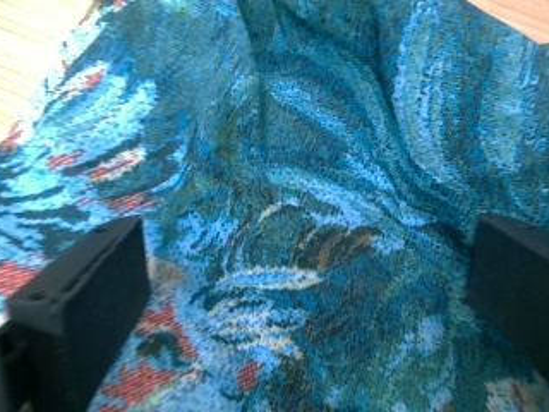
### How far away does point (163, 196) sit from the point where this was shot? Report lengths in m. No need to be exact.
0.09

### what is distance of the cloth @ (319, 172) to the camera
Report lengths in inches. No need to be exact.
4

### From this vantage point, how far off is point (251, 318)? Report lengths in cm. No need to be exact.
8

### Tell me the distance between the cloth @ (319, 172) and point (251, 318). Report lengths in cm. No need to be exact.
4

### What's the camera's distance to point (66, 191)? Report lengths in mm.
89

